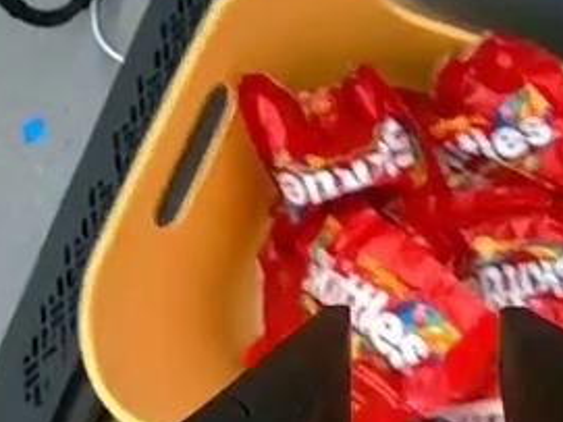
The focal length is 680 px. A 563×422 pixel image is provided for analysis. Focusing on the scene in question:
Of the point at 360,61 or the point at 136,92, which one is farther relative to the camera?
the point at 136,92

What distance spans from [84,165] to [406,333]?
19.50 inches

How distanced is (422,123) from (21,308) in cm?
49.8

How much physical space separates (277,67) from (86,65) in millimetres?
1228

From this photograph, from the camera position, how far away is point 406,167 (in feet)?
0.669

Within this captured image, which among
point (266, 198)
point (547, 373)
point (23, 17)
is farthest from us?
point (23, 17)

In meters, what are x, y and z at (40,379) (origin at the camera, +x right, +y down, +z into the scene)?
(-0.200, 0.142, 0.598)

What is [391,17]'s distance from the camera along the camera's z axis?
0.680 feet

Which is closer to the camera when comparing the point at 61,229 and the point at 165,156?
the point at 165,156

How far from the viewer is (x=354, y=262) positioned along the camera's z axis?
0.194 meters

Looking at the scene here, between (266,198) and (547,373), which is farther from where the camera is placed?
(266,198)

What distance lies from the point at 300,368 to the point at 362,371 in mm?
113

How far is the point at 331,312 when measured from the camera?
10.0 cm

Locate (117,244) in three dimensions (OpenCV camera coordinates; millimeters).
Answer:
(-44, 9, 193)

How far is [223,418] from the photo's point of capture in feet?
0.224

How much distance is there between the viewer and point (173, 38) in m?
0.620

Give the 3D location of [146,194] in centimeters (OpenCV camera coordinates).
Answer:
(-3.7, -0.5, 19.7)

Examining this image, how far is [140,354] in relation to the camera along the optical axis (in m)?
0.194

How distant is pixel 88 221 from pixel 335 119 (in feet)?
1.447

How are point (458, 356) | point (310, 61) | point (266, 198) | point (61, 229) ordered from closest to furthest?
point (458, 356) → point (310, 61) → point (266, 198) → point (61, 229)

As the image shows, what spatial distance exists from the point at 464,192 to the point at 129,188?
10.0cm

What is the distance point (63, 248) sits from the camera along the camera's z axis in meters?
0.614

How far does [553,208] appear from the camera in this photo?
0.199 meters
